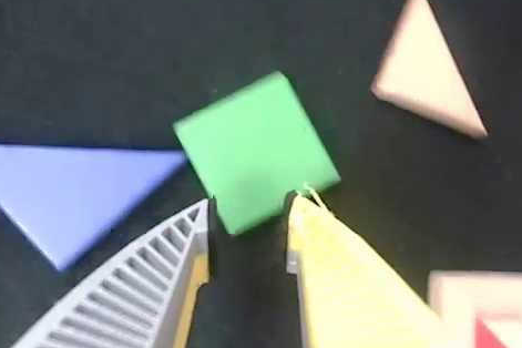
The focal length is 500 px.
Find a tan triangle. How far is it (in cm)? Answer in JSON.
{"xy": [429, 73], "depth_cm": 15.0}
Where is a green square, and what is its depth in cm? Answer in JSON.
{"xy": [255, 151], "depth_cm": 14.3}
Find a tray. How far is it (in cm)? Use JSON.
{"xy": [519, 293], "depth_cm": 14.8}
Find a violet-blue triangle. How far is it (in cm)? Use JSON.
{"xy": [65, 191], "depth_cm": 14.0}
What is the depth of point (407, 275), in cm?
15.0
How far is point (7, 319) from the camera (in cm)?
14.2
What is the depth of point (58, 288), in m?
0.143
